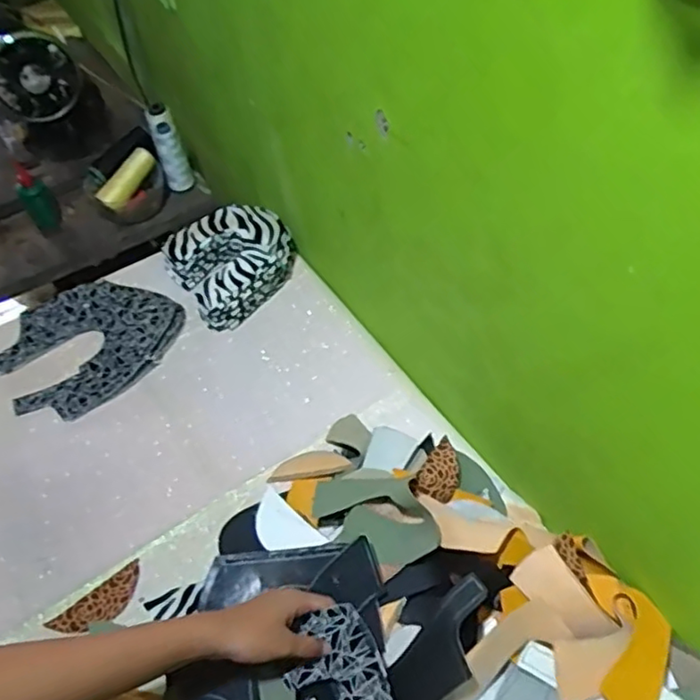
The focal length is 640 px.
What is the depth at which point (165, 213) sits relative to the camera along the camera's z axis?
3.515 feet

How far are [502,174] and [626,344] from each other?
16.5 centimetres

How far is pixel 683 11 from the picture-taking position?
29.8 centimetres

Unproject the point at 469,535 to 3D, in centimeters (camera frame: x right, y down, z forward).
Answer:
(11.5, 17.9, 60.7)

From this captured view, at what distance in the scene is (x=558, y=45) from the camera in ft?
1.286

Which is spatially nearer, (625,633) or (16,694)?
(16,694)

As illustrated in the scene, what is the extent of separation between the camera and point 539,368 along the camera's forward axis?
22.76 inches

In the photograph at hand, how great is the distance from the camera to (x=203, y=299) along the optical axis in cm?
87.2

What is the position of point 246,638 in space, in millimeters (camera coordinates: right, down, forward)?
(-85, 239, 521)

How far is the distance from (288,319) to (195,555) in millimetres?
352

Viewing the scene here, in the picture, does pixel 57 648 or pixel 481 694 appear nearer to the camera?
pixel 57 648

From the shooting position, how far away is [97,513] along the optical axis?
0.725 meters

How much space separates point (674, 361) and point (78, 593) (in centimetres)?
61.2

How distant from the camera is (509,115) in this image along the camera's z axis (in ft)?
1.531

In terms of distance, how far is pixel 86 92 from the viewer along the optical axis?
106.9 centimetres

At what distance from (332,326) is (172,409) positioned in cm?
24.1

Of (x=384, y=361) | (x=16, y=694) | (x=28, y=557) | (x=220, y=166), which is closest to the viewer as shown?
(x=16, y=694)

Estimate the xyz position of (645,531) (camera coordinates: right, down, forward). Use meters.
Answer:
(0.268, 0.166, 0.570)

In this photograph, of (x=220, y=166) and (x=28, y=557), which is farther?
(x=220, y=166)

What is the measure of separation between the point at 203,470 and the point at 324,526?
0.163 metres

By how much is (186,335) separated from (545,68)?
622 millimetres

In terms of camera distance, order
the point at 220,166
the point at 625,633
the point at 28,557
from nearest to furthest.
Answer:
the point at 625,633
the point at 28,557
the point at 220,166

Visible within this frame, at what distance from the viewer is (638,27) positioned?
0.332m
